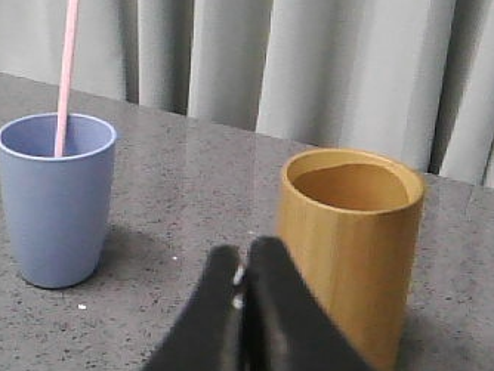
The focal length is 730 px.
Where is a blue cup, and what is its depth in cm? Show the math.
Position in the image: (58, 200)
Edges: (3, 200), (108, 200)
Apparent size = 108 - 3 = 105 px
Actual size ≈ 6.7 cm
Depth = focal length × actual size / apparent size = 730 × 6.7 / 105 = 46.6 cm
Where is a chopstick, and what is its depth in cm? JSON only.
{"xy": [67, 48], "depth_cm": 52.2}
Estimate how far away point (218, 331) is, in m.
0.085
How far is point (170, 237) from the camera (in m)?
0.576
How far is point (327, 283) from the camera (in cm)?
38.4
